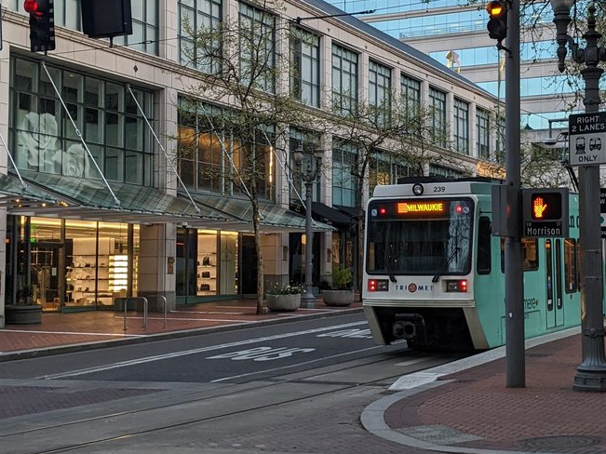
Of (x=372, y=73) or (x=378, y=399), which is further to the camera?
(x=372, y=73)

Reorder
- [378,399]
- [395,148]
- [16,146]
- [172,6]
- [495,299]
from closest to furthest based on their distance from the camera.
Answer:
[378,399]
[495,299]
[16,146]
[172,6]
[395,148]

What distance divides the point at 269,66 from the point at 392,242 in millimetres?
20713

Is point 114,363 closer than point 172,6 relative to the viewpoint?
Yes

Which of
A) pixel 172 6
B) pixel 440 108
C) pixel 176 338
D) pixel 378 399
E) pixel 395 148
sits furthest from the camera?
pixel 440 108

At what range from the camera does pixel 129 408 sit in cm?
1382

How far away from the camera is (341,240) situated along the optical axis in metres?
51.3

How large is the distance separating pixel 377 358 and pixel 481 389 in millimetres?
5775

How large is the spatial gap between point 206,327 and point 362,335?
17.7 feet

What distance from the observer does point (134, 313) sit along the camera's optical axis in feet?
117

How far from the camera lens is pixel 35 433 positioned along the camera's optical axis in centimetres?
1194

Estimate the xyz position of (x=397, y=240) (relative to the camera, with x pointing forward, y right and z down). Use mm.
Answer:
(18420, 1829, 262)

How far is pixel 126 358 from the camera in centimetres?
2126

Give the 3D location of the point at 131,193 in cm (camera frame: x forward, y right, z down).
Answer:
(3516, -622, -123)

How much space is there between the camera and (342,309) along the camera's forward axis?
1456 inches

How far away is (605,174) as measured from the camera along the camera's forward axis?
68409mm

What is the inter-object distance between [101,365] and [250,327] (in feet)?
30.9

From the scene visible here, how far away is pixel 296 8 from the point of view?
4500 centimetres

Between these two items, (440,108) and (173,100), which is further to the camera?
(440,108)

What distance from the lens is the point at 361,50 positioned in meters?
51.9

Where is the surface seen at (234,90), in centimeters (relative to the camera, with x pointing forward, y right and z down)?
(3372, -240, -478)

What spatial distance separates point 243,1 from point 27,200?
59.7ft

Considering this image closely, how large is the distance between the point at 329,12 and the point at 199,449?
1599 inches
